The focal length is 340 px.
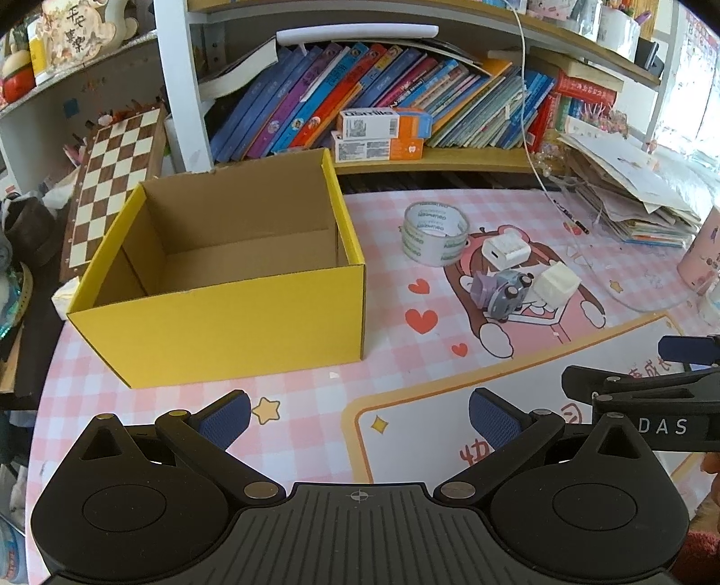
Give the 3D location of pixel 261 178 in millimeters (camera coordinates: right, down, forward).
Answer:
(-118, -155, 362)

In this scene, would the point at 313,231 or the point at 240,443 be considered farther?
the point at 313,231

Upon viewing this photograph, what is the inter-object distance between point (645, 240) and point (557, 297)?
1.190ft

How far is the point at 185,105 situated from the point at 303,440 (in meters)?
0.428

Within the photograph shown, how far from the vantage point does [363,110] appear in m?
0.462

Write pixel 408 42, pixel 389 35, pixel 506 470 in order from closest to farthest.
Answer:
pixel 506 470
pixel 389 35
pixel 408 42

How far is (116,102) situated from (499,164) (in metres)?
0.818

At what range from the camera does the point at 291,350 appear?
0.274 metres

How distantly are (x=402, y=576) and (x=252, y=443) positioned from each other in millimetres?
244

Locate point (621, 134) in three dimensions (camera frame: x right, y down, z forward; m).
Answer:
(0.606, -0.409, 0.521)

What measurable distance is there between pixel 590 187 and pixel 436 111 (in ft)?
1.130

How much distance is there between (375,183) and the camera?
25.33 inches

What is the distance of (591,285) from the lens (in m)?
0.390

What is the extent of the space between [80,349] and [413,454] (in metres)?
0.391

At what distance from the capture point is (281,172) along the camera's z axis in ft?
1.190

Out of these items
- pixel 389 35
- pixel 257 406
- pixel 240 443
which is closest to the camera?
pixel 240 443

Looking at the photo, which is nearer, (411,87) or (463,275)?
(463,275)

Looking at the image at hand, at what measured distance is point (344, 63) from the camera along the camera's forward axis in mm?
420

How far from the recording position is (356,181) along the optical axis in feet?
2.079

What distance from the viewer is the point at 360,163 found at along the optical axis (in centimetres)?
49.8

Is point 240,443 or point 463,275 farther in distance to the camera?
point 463,275

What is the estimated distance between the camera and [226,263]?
395mm

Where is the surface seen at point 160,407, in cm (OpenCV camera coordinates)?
(-18.9, 9.2, 26.5)
